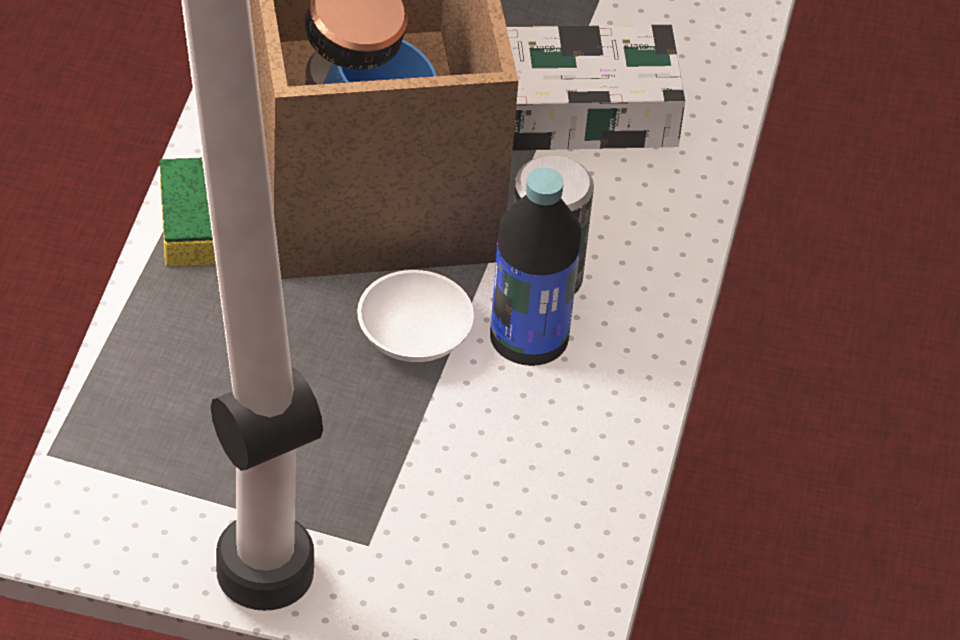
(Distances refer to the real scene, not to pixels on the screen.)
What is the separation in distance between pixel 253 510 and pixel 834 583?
118.8 cm

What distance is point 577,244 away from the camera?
2.665m

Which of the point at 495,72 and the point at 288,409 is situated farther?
the point at 495,72

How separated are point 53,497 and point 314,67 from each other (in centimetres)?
50.9

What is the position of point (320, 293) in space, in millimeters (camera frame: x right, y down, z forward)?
(-137, -23, 2790)

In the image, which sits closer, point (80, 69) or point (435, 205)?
point (435, 205)

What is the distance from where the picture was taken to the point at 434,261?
9.226 ft

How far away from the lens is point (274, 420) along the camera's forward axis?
241.6 cm

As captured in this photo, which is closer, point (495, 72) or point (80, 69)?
point (495, 72)

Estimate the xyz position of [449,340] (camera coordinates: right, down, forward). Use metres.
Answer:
(-0.026, 0.017, 2.754)

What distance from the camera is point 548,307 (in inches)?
106.19

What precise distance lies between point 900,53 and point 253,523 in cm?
180.3

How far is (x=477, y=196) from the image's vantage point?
275.9 centimetres

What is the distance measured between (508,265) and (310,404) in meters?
0.306

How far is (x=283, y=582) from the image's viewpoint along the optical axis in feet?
8.346

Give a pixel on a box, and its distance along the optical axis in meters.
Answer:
(597, 87), 2.890 meters

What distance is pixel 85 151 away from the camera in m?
3.901

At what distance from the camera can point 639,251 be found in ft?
9.333
